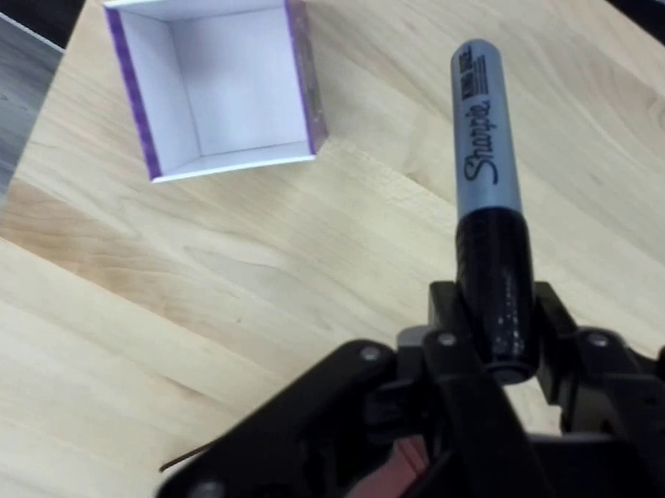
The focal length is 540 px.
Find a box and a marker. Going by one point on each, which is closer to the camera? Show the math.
Box: pixel (239, 84), depth ≈ 31.8 cm
Marker: pixel (489, 197), depth ≈ 16.6 cm
Depths: 16.6 < 31.8
Answer: marker
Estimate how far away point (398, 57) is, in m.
0.321
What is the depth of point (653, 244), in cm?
36.9
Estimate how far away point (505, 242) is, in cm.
15.6
